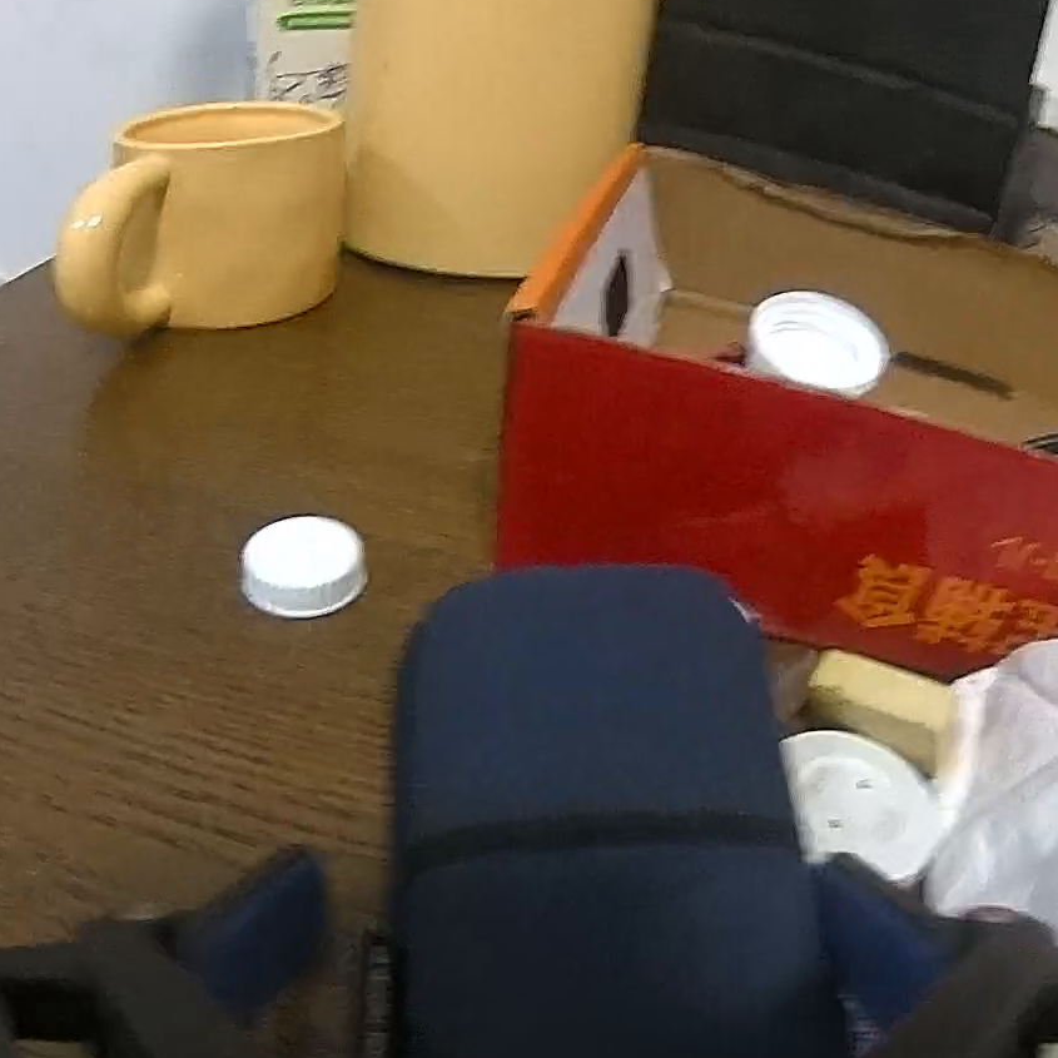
Prompt: Turn the photo upside down with a half-turn. Is the yellow mug then to the right or left of the white round disc?
Response: Right.

Prompt: If the image were cropped to keep only x >= width / 2, would the yellow mug be cut out?
Response: Yes.

Prompt: If an ultrasonic sensor beside the lens pinged both, which echo would return last: the yellow mug or the white round disc?
Response: The yellow mug.

Prompt: Is the white bottle cap at (x=306, y=565) lost if only the left half of the frame is kept?
Response: No.

Prompt: If this photo were mirrored top-to-bottom, would the white round disc appear on the right or left of the white bottle cap at (x=306, y=565)?
Response: Right.

Prompt: Could a hand that only just wraps around the yellow mug manage to wrap around the white bottle cap at (x=306, y=565)?
Response: Yes.

